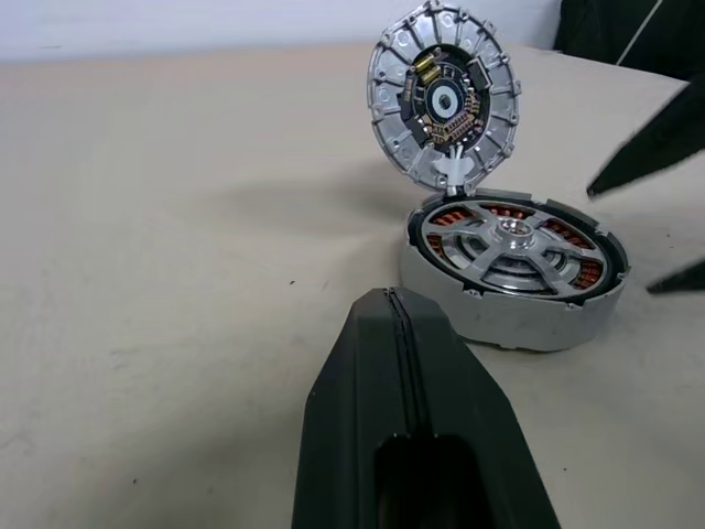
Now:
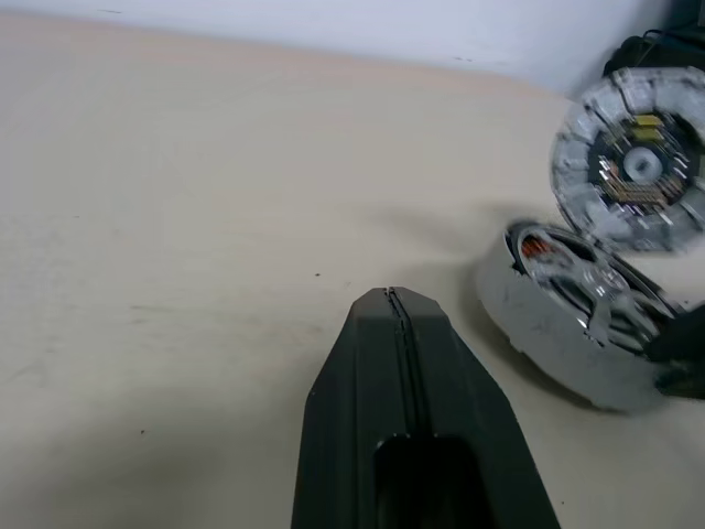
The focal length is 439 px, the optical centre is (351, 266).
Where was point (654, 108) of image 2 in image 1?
moved
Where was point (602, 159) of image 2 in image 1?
moved
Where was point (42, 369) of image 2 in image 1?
[28, 436]
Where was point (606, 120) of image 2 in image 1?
moved
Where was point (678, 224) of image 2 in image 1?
moved
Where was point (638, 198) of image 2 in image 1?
moved
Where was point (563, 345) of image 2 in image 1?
[543, 310]
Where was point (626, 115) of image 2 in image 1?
moved
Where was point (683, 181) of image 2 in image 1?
moved
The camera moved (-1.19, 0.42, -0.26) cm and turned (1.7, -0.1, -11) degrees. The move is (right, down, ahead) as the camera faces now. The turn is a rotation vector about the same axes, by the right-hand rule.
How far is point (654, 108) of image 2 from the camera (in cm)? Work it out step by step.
Match in image 1: it moved, so can't triangulate
Depth ≈ 17.5 cm
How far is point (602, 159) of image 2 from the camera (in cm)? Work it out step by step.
Match in image 1: it moved, so can't triangulate
Depth ≈ 18.7 cm
